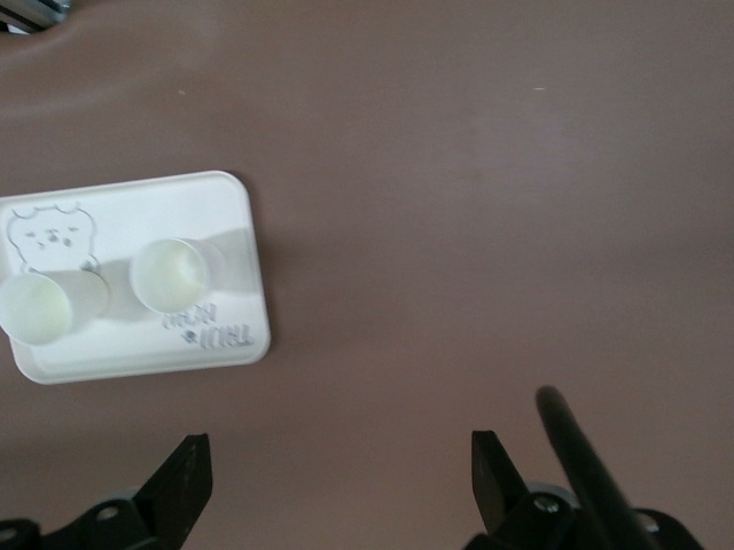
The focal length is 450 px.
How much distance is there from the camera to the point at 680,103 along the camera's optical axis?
463 mm

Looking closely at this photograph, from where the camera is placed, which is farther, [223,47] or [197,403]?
[197,403]

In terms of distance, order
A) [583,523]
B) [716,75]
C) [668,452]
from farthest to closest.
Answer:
[668,452], [716,75], [583,523]

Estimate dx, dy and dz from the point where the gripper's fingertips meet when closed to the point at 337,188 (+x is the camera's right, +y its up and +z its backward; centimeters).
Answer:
(-2.4, 15.7, -32.7)

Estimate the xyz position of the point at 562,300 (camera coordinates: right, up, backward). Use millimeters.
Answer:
(219, -27, -502)

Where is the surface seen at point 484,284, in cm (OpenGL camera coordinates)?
(13.0, -0.9, -50.2)

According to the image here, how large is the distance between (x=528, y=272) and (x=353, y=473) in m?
0.32

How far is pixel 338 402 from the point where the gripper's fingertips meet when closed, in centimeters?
38.0

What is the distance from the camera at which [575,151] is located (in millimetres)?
475

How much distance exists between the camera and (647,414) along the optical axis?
1.705 feet

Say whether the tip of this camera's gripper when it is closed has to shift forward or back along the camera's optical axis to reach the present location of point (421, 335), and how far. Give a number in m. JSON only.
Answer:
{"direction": "forward", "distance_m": 0.350}

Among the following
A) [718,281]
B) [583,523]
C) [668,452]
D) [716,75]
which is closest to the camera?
[583,523]

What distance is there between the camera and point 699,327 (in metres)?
0.50

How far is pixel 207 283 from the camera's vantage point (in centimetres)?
51.0

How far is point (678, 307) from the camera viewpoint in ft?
1.63

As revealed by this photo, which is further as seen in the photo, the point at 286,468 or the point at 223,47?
the point at 286,468

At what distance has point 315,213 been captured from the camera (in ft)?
1.63

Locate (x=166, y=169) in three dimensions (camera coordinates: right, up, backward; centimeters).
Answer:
(-22.7, 12.1, -49.4)

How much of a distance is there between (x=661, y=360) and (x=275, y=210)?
1.557ft

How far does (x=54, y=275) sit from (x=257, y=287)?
0.20 metres

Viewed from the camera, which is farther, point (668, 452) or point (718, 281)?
point (668, 452)

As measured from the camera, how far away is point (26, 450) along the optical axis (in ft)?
1.82

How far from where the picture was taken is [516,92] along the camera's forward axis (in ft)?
1.53

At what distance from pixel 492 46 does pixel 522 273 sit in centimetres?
24.4

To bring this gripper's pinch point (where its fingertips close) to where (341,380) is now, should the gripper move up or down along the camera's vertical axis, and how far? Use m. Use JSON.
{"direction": "down", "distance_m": 0.064}

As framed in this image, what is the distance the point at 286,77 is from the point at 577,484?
18.68 inches

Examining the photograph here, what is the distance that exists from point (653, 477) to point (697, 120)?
0.41m
